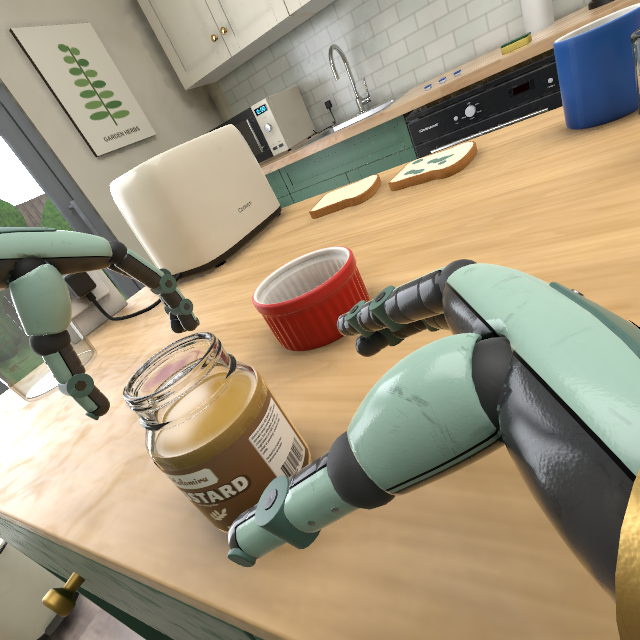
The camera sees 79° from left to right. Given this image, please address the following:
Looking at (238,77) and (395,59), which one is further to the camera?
(238,77)

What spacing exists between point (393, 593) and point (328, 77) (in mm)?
2603

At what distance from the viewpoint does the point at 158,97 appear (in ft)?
7.418

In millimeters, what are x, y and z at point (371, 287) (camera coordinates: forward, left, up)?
(345, -46, 29)

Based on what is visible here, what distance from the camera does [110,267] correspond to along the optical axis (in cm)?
25.7

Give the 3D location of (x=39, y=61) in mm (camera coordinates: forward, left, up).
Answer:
(1734, 1257, 1158)

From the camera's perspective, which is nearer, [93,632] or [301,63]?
[93,632]

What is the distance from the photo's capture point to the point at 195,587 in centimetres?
17.3

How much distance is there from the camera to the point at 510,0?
1.763 meters

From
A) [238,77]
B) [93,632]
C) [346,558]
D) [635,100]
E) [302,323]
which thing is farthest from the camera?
[238,77]

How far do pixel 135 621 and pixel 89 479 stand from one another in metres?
0.605

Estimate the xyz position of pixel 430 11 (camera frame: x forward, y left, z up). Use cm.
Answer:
(189.7, -54.2, 151.3)

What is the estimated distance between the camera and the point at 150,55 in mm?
2249

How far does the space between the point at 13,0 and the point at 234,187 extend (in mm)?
1946

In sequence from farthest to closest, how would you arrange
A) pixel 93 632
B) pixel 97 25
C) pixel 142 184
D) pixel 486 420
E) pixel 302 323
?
pixel 97 25
pixel 93 632
pixel 142 184
pixel 302 323
pixel 486 420

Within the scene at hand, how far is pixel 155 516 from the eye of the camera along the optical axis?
22.1 cm

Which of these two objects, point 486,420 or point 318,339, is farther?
point 318,339

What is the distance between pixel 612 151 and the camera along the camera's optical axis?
1.191 ft

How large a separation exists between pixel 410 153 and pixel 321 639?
6.251ft

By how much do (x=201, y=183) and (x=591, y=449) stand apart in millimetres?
665

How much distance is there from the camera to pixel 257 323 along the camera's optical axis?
1.273 feet

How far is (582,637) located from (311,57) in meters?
2.660

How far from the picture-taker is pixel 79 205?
6.044 feet
